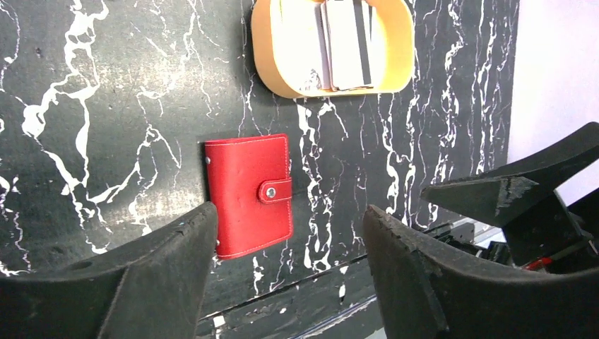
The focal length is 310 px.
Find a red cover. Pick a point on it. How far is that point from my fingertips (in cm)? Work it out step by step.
Where the fingertips would meet: at (289, 209), depth ≈ 14.9 cm
Red cover: at (246, 160), depth ≈ 26.4 cm
Ahead = object depth - fingertip depth = 26.4 - 14.9 = 11.5 cm
Right of the fingertips ≈ -3.9 cm
Down from the fingertips ≈ -2.8 cm
Straight-line distance = sqrt(ahead^2 + right^2 + down^2) = sqrt(11.5^2 + (-3.9)^2 + (-2.8)^2) = 12.5 cm
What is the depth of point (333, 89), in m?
0.32
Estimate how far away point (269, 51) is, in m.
0.25
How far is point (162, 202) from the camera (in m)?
0.25
